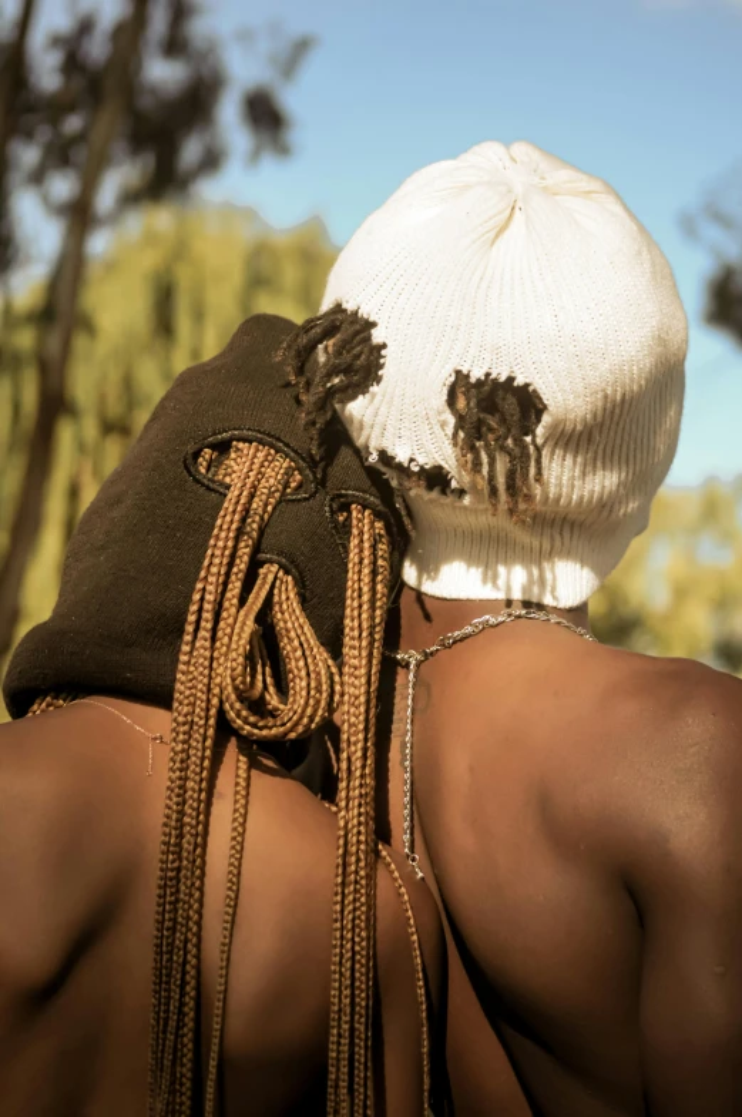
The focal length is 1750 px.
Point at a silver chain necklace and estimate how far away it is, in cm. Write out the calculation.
Position in the image: (413, 668)
Opposite edges: (405, 854), (507, 609)
Size in the image = sqrt((507 - 405)**2 + (854 - 609)**2) = 265 px
Actual size ~ 14.6 cm
Depth = focal length * actual size / size in the image = 1750 * 14.6 / 265 = 96.4 cm
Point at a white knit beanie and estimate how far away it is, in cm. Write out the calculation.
Position in the image: (533, 326)
Opposite edges: (486, 143), (554, 604)
Size in the image = sqrt((554 - 486)**2 + (604 - 143)**2) = 466 px
Actual size ~ 24.5 cm
Depth = focal length * actual size / size in the image = 1750 * 24.5 / 466 = 92.0 cm
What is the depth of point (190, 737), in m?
0.873
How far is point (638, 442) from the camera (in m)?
0.933
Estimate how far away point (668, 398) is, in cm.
94.0
